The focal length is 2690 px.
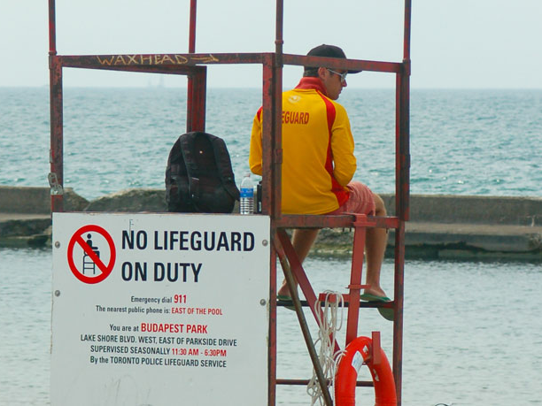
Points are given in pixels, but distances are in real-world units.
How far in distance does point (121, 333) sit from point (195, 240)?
58cm

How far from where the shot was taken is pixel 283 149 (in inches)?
522

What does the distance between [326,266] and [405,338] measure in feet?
36.9

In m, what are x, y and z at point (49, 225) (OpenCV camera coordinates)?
(-3.47, 0.35, 41.99)

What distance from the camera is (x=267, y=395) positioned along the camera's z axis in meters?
12.0

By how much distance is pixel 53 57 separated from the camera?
1273cm

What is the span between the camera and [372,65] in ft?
42.0

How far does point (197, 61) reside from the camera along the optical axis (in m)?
12.2

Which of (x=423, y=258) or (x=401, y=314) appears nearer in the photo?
(x=401, y=314)

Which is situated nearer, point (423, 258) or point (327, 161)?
point (327, 161)

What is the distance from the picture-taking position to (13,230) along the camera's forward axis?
137ft

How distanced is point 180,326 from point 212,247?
393mm

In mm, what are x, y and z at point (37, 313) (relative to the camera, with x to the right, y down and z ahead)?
(-2313, 1097, 26618)

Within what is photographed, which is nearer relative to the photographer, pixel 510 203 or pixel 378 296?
pixel 378 296

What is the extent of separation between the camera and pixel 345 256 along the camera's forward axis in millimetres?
38316

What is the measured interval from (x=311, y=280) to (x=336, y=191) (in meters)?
18.0

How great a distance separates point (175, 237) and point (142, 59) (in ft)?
3.09

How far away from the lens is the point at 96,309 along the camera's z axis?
12.3 m

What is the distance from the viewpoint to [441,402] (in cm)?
1830

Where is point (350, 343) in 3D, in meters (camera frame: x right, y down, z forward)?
(0.38, 0.68, 12.89)

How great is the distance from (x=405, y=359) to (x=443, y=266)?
47.0ft
